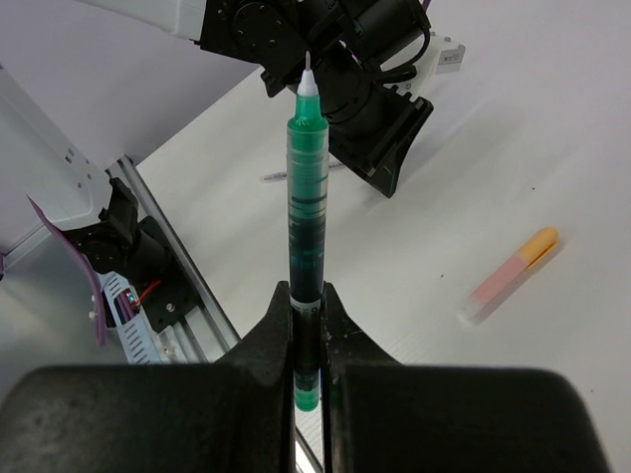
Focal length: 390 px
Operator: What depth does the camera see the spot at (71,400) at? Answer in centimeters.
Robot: It's 3.3 centimeters away.
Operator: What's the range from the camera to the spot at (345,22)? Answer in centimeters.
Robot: Its depth is about 28.2 centimeters.
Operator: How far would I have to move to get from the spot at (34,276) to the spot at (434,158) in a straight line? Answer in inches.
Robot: My estimate is 26.2 inches.
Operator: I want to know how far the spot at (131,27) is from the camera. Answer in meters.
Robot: 0.636 meters from the camera.
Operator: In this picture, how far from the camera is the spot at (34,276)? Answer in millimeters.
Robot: About 649 millimeters from the camera.
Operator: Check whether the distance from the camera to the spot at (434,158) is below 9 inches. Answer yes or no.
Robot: No
